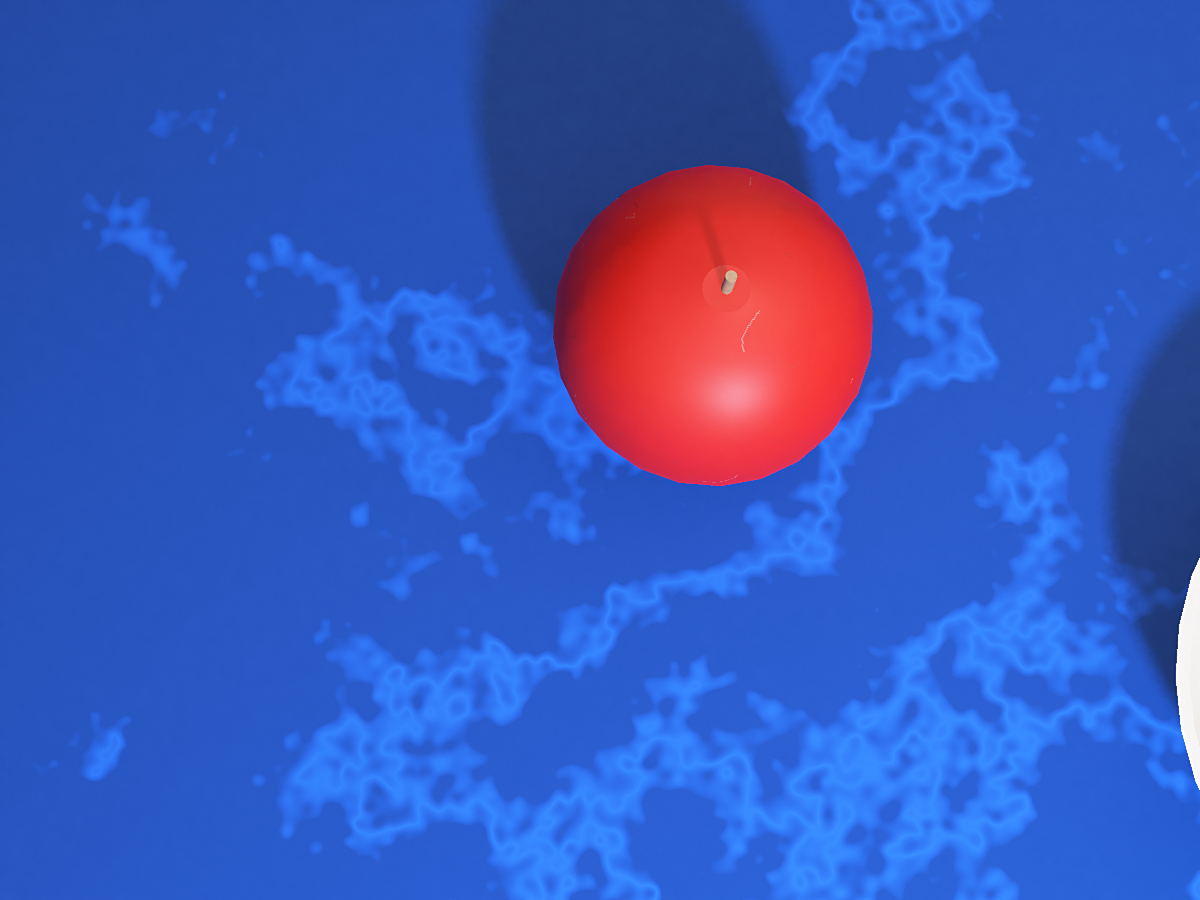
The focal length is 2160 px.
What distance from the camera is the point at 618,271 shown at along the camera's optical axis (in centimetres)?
47.1

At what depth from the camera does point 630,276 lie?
469 mm

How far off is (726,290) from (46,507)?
6.91 inches

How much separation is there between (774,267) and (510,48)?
0.377 feet

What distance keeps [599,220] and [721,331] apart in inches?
1.71

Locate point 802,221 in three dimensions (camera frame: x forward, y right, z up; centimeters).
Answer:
(47.6, 4.5, 5.0)

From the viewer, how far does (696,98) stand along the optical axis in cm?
54.3

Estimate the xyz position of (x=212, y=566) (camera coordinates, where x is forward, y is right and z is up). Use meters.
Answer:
(0.516, -0.092, -0.028)

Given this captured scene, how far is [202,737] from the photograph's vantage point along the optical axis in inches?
20.04

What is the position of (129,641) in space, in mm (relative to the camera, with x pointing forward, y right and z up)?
(512, -111, -45)

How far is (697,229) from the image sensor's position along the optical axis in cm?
46.9

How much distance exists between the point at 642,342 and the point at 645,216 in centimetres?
2.9

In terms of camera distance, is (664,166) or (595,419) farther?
(664,166)

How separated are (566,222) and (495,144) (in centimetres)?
2.7

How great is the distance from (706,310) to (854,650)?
10.3 cm

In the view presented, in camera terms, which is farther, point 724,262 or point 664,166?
point 664,166

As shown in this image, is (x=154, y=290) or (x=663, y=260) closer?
(x=663, y=260)

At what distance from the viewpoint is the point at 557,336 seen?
48.9cm

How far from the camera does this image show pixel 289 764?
1.669 feet

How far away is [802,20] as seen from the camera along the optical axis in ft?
1.797

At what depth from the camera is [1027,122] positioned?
545 millimetres
